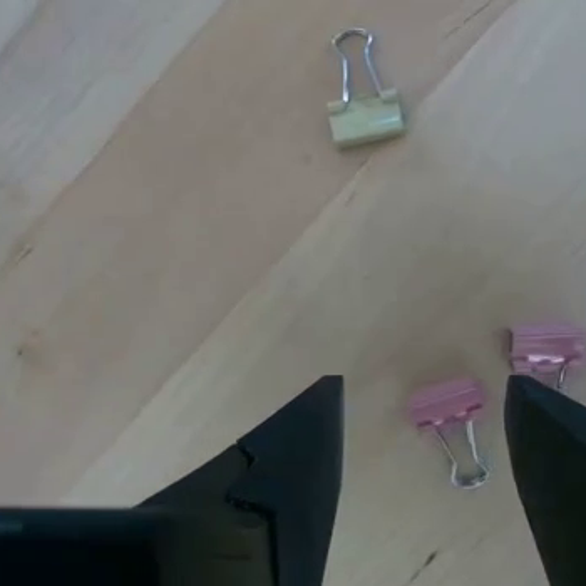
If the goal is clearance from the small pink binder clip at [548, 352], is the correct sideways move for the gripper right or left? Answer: left
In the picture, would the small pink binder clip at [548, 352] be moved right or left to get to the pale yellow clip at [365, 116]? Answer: left
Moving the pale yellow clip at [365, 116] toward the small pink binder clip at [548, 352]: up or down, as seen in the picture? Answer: down
